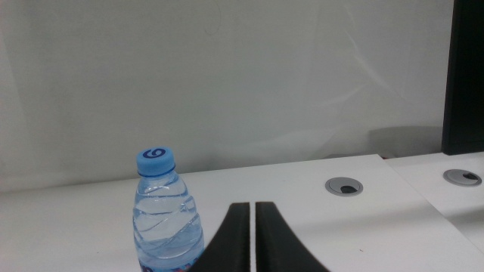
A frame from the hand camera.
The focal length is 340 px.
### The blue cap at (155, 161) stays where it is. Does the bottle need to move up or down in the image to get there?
up

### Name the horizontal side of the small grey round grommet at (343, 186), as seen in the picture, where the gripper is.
left

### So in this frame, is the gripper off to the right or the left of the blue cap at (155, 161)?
right

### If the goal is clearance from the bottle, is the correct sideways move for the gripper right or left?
right

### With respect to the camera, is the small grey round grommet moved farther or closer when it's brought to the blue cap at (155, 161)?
closer

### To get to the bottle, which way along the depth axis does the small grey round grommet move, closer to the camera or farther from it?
closer

